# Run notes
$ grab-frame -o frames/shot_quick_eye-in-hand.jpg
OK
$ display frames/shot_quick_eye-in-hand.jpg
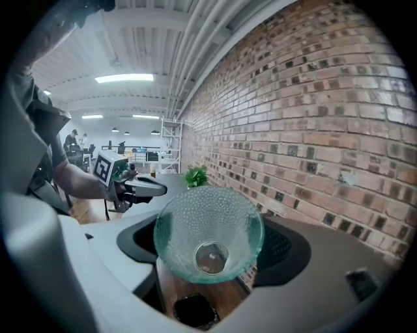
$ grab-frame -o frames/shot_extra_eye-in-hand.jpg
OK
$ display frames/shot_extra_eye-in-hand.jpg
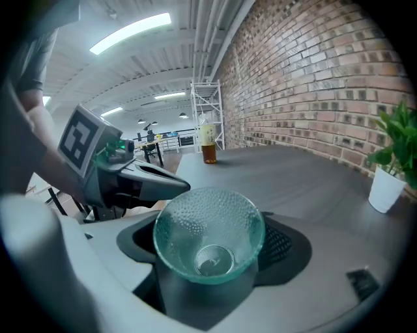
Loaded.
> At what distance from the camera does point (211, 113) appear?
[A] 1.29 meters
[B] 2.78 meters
B
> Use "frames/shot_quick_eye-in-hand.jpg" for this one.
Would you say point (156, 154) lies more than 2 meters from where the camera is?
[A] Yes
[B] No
A
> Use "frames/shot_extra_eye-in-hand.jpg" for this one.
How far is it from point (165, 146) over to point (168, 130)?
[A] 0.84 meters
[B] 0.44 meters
A
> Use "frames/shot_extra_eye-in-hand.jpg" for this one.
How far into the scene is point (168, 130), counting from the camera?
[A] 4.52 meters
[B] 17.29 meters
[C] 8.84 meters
A
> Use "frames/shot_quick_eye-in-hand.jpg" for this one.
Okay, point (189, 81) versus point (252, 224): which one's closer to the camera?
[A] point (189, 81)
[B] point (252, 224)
B
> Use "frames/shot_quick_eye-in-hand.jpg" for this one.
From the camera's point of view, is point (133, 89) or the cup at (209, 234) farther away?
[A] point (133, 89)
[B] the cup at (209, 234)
A
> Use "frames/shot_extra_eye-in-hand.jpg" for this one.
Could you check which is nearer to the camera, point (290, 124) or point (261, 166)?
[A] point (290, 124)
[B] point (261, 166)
B
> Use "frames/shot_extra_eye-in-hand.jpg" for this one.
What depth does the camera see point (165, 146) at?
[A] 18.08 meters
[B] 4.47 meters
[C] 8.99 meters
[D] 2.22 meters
B
